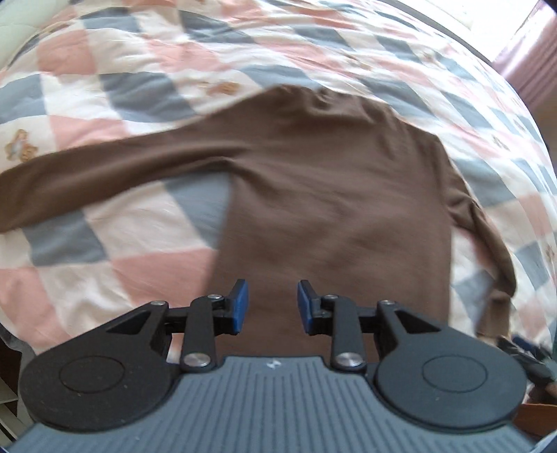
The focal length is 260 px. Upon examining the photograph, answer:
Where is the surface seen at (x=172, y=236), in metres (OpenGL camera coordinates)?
(-0.125, -0.016, -0.305)

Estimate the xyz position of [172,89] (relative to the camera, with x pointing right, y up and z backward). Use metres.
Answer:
(-0.185, 0.243, -0.402)

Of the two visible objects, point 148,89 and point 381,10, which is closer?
point 148,89

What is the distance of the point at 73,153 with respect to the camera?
283 mm

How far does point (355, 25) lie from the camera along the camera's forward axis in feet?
1.960

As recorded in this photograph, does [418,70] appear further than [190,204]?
Yes

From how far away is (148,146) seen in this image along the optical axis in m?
0.335

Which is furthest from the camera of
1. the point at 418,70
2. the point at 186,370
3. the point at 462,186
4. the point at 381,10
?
the point at 381,10

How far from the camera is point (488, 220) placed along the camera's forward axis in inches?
16.46

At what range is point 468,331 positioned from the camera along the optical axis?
325 mm

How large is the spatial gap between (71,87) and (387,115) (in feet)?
2.031

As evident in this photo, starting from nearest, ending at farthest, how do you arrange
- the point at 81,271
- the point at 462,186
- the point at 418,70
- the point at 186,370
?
the point at 186,370
the point at 81,271
the point at 462,186
the point at 418,70

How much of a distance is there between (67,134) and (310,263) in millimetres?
410

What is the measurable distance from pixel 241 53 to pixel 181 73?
0.144 meters

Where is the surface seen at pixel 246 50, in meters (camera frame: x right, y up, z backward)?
(-0.060, 0.381, -0.480)

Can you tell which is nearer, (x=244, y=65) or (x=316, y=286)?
(x=316, y=286)

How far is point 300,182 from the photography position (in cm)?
36.8

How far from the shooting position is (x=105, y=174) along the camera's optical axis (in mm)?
297

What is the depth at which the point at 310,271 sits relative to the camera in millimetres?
322

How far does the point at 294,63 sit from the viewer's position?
1.570ft

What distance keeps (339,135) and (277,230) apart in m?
0.217

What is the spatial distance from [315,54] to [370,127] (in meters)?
0.243

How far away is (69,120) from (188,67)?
0.250 metres
